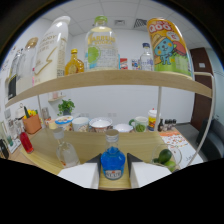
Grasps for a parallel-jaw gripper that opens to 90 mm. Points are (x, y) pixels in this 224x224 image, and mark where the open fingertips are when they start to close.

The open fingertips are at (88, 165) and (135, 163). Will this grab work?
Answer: No

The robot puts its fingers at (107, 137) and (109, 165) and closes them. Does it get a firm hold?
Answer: Yes

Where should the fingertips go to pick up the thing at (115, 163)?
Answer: [[95, 155], [129, 145]]

